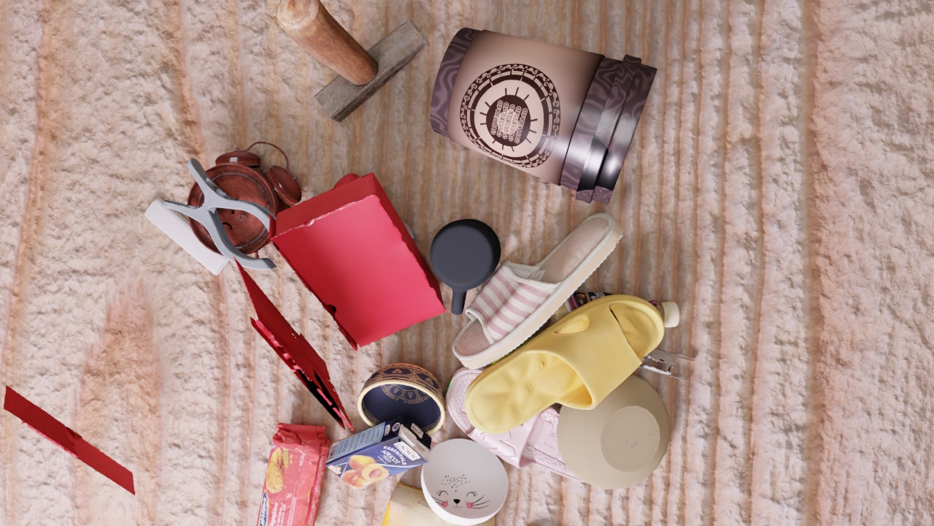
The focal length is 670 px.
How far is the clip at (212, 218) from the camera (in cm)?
82.5
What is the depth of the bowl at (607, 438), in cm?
83.8
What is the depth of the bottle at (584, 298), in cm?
84.9
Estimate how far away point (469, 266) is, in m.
0.80
